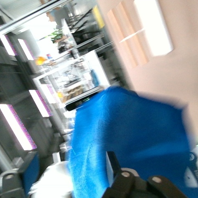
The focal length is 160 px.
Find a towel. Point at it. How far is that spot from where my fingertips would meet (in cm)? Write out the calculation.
Where the fingertips would meet: pixel (71, 157), depth ≈ 16.4 cm
Towel: pixel (130, 136), depth ≈ 19.9 cm
Ahead = object depth - fingertip depth = 19.9 - 16.4 = 3.5 cm
Right of the fingertips ≈ 7.2 cm
Down from the fingertips ≈ -1.4 cm
Distance = √(ahead² + right² + down²) = √(3.5² + 7.2² + (-1.4)²) = 8.1 cm
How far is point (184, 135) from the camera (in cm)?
21.1
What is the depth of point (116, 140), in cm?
19.2
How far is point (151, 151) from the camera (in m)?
0.193
